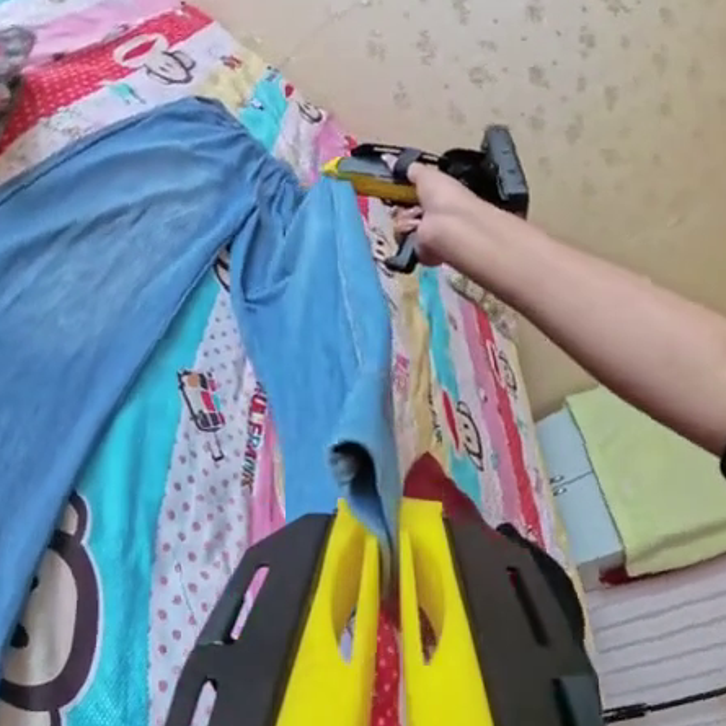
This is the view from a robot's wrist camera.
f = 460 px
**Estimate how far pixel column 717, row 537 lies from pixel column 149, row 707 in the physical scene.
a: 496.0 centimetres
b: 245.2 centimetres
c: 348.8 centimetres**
b

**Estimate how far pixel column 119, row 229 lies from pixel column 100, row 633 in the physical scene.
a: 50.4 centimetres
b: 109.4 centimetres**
a

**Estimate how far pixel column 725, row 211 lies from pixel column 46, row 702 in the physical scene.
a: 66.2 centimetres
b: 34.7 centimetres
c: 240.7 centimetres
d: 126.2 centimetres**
c

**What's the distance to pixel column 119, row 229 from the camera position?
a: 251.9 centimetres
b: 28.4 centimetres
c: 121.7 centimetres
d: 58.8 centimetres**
d

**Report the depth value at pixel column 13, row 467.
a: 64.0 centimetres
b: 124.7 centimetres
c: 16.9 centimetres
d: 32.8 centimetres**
d

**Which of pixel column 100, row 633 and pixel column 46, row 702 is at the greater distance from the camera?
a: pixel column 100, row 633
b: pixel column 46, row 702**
a

